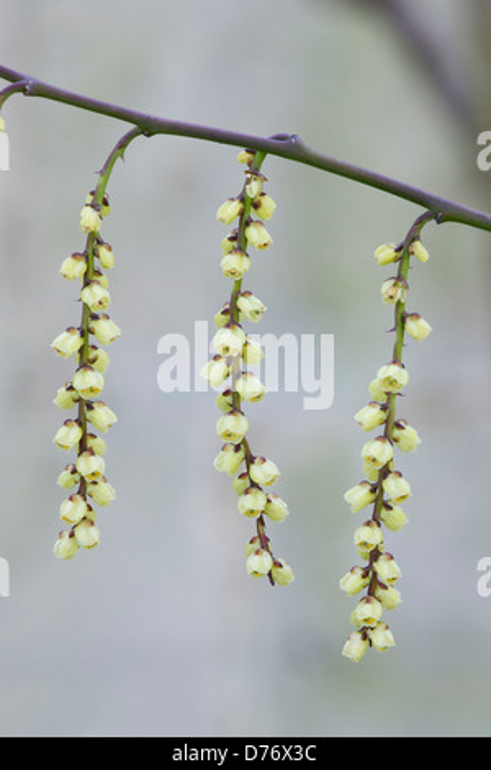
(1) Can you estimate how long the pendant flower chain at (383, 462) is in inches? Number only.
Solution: 4.4
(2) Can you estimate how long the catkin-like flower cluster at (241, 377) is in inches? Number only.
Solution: 4.1
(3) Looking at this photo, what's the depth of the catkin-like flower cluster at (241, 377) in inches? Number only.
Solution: 15.2
